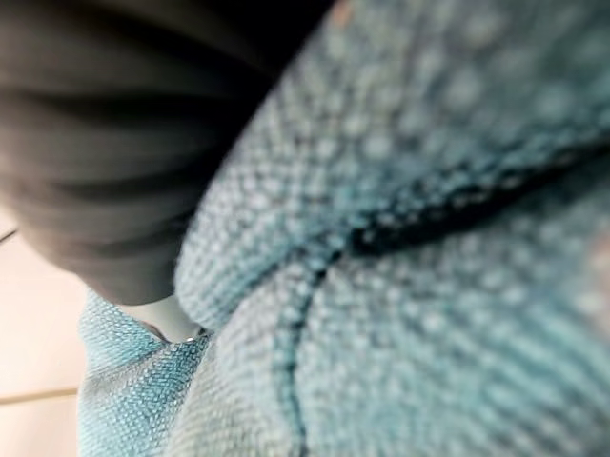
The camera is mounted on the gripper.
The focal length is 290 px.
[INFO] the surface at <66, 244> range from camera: 74 mm.
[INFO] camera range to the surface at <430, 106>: 36 mm.
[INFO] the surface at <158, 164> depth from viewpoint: 63 mm.
